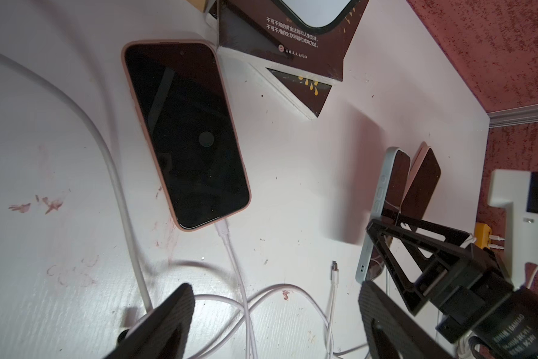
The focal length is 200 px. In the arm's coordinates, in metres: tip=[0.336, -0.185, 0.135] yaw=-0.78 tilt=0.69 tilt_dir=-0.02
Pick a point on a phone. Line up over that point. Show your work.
Phone: at (173, 70)
Where the gripper would land: (214, 230)
Gap right in the image ≈ -0.035 m
Gap up in the image ≈ 0.132 m
Image right, in the arm's axes = (cos(yaw), sin(yaw)) = (cos(-0.78), sin(-0.78)) = (0.711, -0.703)
Image up, in the arm's axes = (-sin(yaw), cos(yaw)) = (0.703, 0.711)
Move = gap right · image right + gap up · image up = -0.035 · (0.711, -0.703) + 0.132 · (0.703, 0.711) = (0.068, 0.118) m
Goal = tip + move = (0.336, -0.185) + (0.068, 0.118) = (0.404, -0.067) m
Distance to move = √(0.068² + 0.118²) = 0.136 m
Lined up before the move (within 0.02 m)? 0.136 ≥ 0.02, so no
